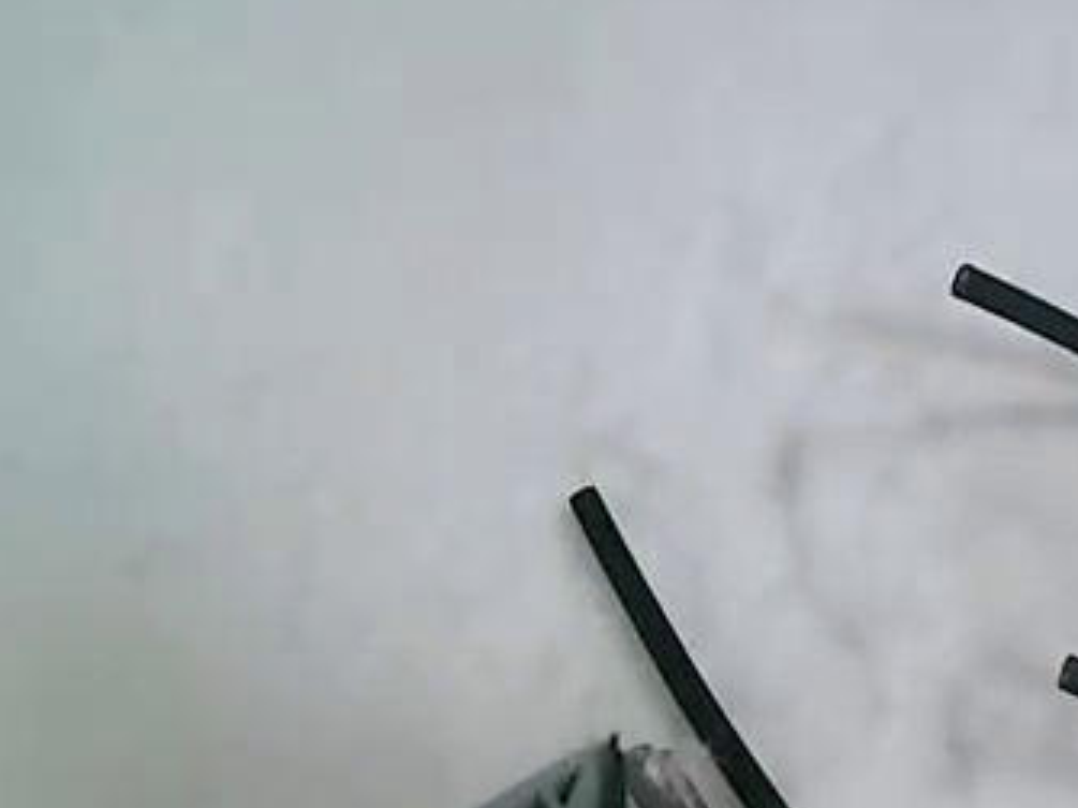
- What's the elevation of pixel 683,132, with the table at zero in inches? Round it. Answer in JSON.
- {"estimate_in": 0}
